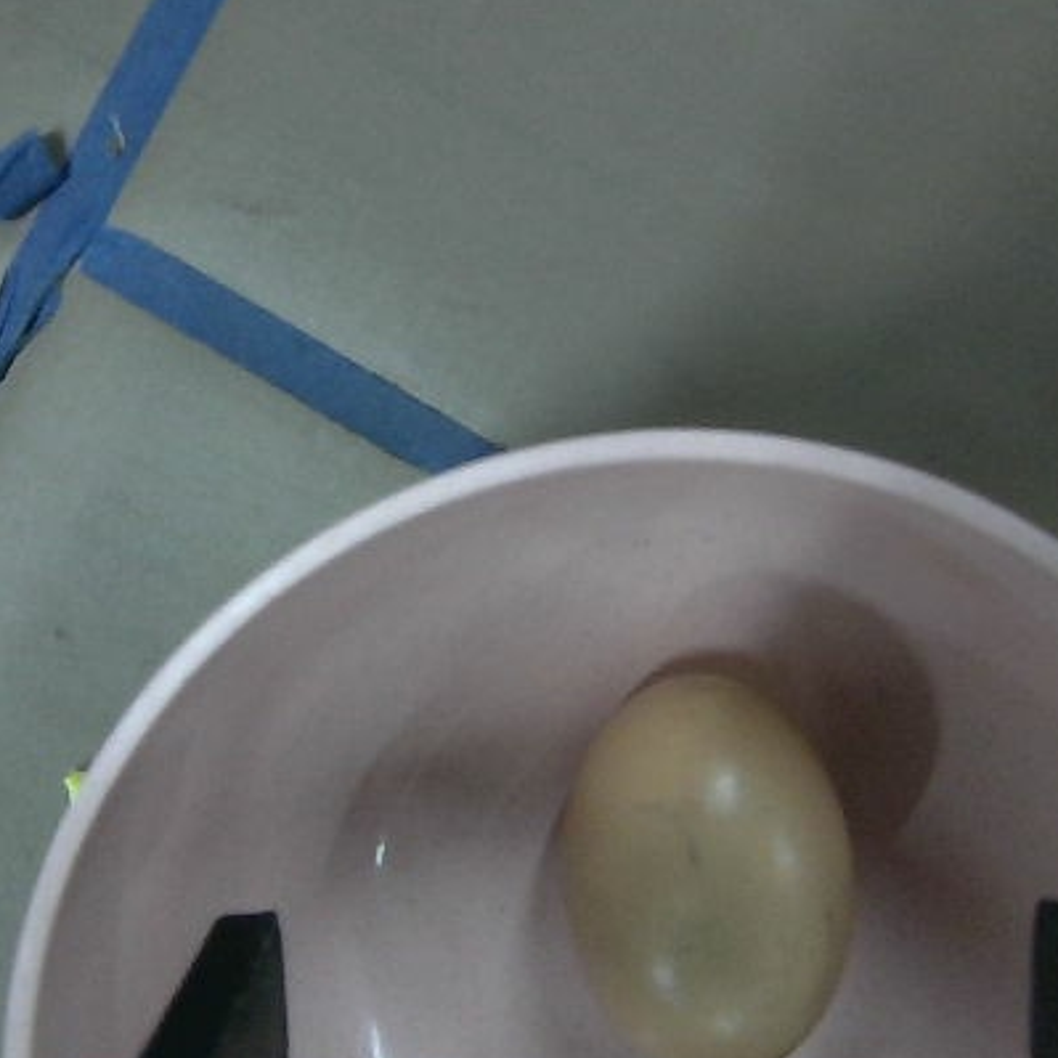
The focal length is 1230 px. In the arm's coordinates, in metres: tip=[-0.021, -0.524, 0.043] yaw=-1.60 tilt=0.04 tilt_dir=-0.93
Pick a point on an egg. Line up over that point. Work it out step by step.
Egg: pixel (701, 828)
Where the gripper would land: (641, 911)
Error right in the picture ≈ 0.009 m
Error up in the picture ≈ 0.012 m
Picture right, in the arm's axes = (cos(yaw), sin(yaw)) = (cos(-1.60), sin(-1.60)) = (-0.029, -1.000)
Picture up, in the arm's axes = (-sin(yaw), cos(yaw)) = (1.000, -0.029)
Move = error right × picture right + error up × picture up = 0.009 × (-0.029, -1.000) + 0.012 × (1.000, -0.029) = (0.012, -0.009) m
Target = tip + move = (-0.021, -0.524) + (0.012, -0.009) = (-0.009, -0.533) m
Length of the move = √(0.012² + (-0.009)²) = 0.015 m
Lined up to begin with (within 0.02 m)? 0.015 < 0.02, so yes
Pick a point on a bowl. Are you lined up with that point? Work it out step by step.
Bowl: pixel (348, 759)
Where the gripper would land: (641, 911)
Error right in the picture ≈ -0.043 m
Error up in the picture ≈ 0.016 m
Picture right, in the arm's axes = (cos(yaw), sin(yaw)) = (cos(-1.60), sin(-1.60)) = (-0.029, -1.000)
Picture up, in the arm's axes = (-sin(yaw), cos(yaw)) = (1.000, -0.029)
Move = error right × picture right + error up × picture up = -0.043 × (-0.029, -1.000) + 0.016 × (1.000, -0.029) = (0.017, 0.043) m
Target = tip + move = (-0.021, -0.524) + (0.017, 0.043) = (-0.004, -0.481) m
Length of the move = √(0.017² + 0.043²) = 0.046 m
Lined up (within 0.02 m)? 0.046 ≥ 0.02, so no
